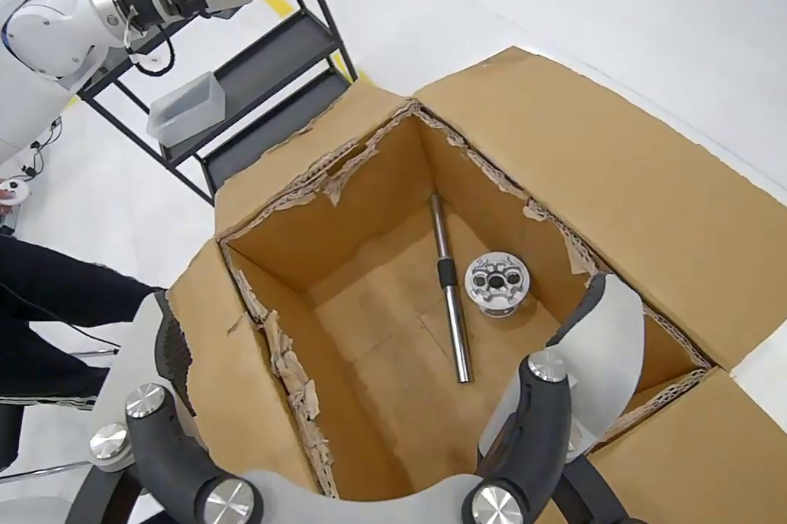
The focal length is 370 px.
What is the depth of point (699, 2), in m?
1.206
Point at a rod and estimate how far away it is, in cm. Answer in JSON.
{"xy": [453, 295], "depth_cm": 40.5}
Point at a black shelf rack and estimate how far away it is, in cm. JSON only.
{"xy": [273, 48], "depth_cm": 137.9}
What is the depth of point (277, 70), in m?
1.314
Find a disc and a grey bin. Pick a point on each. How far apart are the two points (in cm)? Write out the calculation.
Disc: pixel (496, 283), depth ≈ 36.4 cm
Grey bin: pixel (188, 106), depth ≈ 133.3 cm
Gap across the image ≈ 99.7 cm
Depth gap = 133.3 - 36.4 = 96.9 cm
Straight-line distance = √(gap across the image² + depth gap²) = √(99.7² + 96.9²) = 139.0 cm
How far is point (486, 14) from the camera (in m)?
1.554
